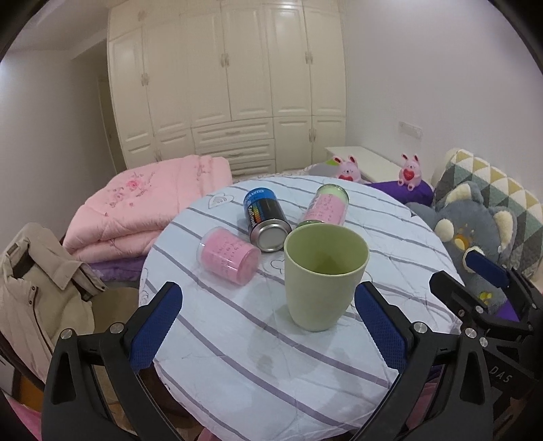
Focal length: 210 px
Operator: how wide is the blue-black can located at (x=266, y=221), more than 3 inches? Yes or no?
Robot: No
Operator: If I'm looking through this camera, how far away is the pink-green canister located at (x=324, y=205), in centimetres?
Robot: Somewhere near 31.2 centimetres.
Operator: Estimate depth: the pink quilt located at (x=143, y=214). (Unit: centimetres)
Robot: 78.9 centimetres or so.
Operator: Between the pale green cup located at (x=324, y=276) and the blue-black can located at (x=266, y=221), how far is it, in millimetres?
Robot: Estimated: 164 millimetres.
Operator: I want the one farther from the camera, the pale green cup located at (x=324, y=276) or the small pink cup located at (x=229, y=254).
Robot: The small pink cup sits farther back.
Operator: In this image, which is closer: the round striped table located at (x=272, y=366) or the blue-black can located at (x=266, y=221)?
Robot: The round striped table.
